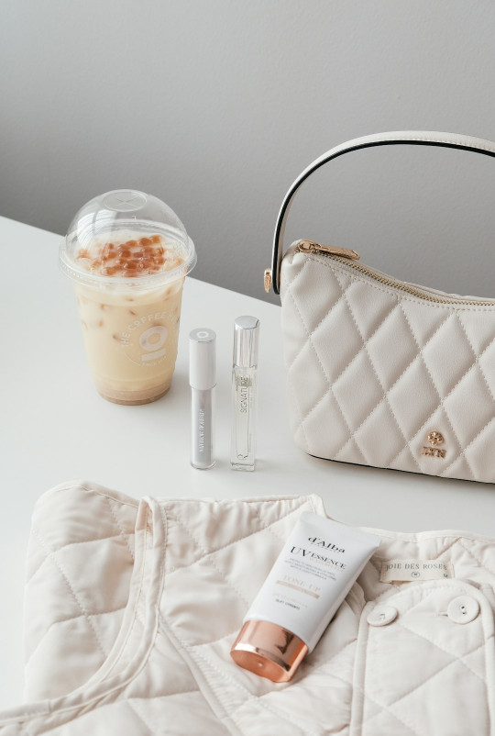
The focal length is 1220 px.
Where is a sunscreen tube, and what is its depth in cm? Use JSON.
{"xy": [302, 595], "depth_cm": 74.4}
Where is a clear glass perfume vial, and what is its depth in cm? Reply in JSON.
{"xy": [245, 393], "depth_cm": 88.0}
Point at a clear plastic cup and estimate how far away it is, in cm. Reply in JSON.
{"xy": [129, 290], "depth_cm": 89.7}
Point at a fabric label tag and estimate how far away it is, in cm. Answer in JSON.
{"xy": [414, 570], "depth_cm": 77.1}
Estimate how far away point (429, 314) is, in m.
0.85
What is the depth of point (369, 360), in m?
0.87
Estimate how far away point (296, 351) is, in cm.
88.3
